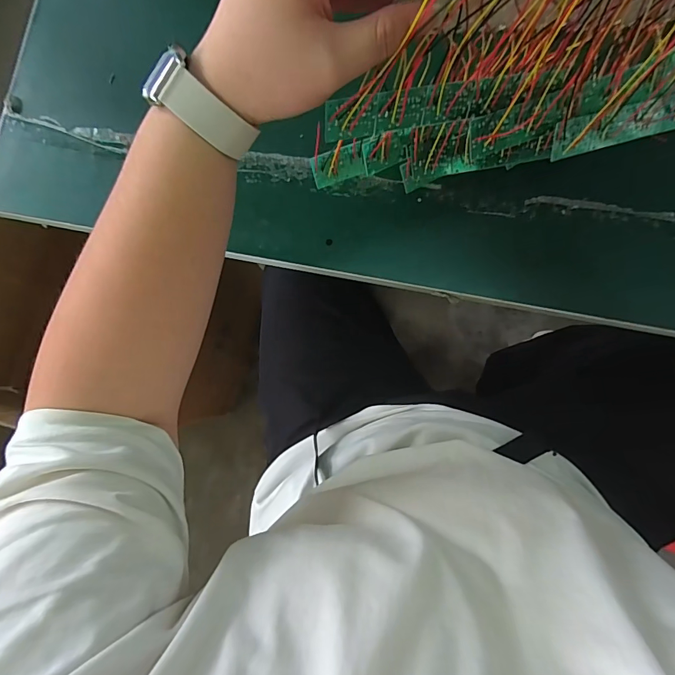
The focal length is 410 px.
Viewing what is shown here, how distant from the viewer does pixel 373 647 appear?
6.93 inches

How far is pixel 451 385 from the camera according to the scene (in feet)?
3.666

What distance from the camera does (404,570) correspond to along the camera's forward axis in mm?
217

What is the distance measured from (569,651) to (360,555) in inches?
4.43

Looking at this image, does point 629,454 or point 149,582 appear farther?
point 629,454

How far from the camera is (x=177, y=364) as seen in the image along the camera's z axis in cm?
27.5

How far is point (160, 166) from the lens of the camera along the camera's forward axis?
8.39 inches

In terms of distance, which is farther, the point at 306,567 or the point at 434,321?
the point at 434,321

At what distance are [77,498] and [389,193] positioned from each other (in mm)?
335

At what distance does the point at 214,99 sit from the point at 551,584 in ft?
1.085

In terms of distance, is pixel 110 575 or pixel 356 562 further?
pixel 356 562

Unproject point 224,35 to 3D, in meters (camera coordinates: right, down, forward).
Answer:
(-0.054, -0.144, 0.193)

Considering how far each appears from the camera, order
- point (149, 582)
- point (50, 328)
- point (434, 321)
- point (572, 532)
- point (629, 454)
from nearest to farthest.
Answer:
point (149, 582)
point (50, 328)
point (572, 532)
point (629, 454)
point (434, 321)

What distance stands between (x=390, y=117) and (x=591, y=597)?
0.309 metres

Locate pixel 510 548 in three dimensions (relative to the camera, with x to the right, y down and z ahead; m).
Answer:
(0.114, 0.140, 0.268)

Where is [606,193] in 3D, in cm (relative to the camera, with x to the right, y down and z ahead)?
(35.9, -19.3, 54.1)

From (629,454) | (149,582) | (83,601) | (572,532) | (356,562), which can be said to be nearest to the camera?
(83,601)

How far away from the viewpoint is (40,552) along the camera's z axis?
18.1 cm

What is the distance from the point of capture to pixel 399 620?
19.1 centimetres

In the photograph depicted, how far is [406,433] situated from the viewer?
1.296ft

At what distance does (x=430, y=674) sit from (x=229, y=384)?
948 millimetres

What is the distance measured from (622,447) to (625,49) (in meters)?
0.521

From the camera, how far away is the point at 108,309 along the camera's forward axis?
0.745 feet
